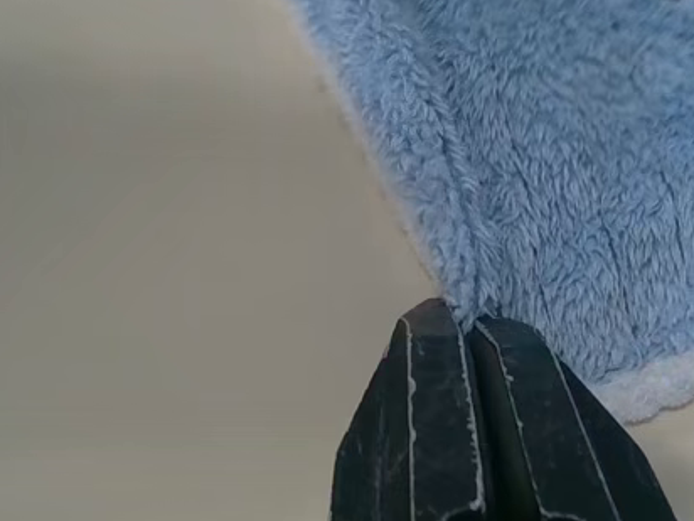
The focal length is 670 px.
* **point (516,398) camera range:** 7 centimetres.
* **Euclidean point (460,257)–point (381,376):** 3 centimetres.
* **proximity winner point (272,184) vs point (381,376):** Point (381,376).
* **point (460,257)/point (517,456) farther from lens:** Point (460,257).
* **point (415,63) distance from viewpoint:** 10 centimetres.
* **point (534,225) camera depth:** 10 centimetres.
